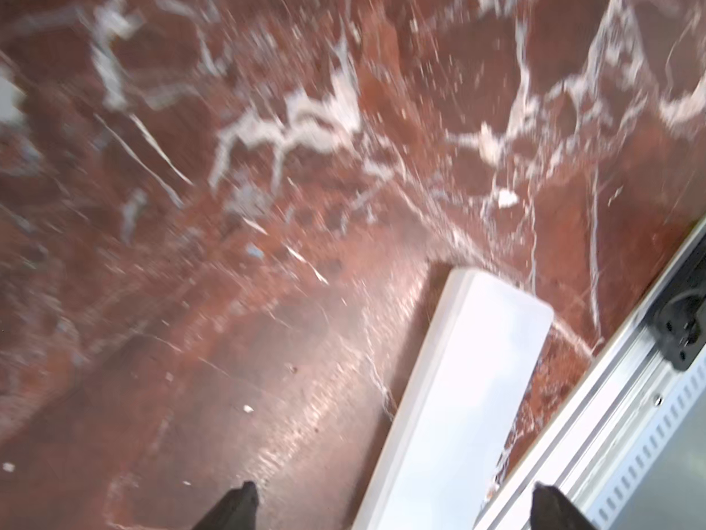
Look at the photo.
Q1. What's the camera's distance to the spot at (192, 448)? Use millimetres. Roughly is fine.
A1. About 198 mm

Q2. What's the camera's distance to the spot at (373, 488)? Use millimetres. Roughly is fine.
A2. About 223 mm

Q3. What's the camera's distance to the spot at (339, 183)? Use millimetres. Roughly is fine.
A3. About 208 mm

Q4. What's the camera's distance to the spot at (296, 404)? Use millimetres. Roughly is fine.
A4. About 212 mm

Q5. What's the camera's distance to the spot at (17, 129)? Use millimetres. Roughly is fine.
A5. About 168 mm

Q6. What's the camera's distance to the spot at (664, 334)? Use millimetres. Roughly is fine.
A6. About 288 mm

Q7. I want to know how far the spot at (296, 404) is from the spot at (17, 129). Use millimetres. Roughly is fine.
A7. About 163 mm

